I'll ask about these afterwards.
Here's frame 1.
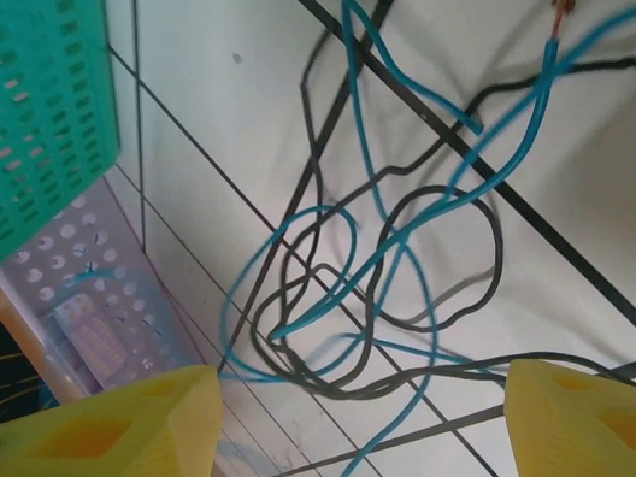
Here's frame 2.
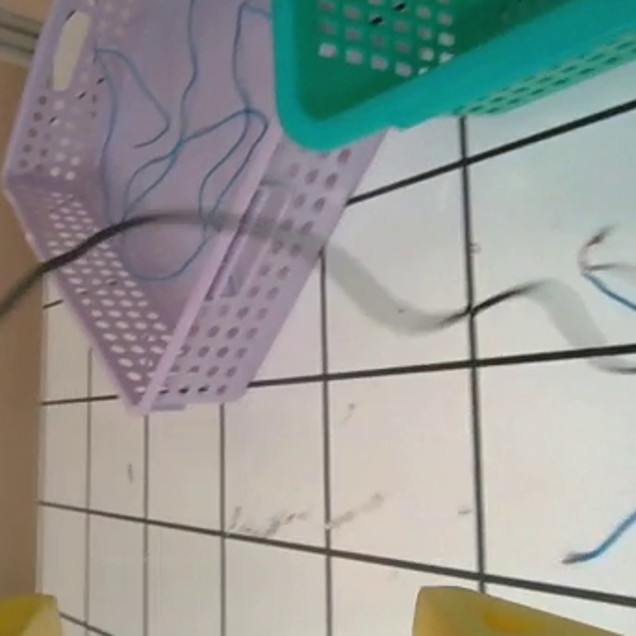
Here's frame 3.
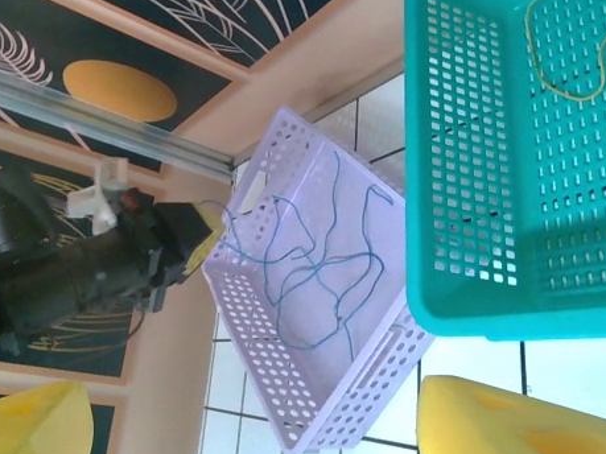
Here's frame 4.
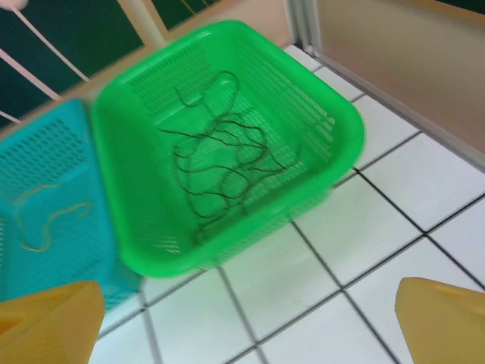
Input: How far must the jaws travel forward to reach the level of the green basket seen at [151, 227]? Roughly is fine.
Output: Approx. 21 cm.
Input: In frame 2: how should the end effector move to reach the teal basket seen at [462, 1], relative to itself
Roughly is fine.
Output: That's 11 cm right, 7 cm up and 33 cm forward.
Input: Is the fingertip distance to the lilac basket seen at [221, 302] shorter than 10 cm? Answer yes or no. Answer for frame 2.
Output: no
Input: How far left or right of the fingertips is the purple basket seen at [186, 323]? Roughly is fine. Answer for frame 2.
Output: 2 cm left, approximately.
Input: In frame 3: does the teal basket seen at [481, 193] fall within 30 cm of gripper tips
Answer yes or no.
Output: no
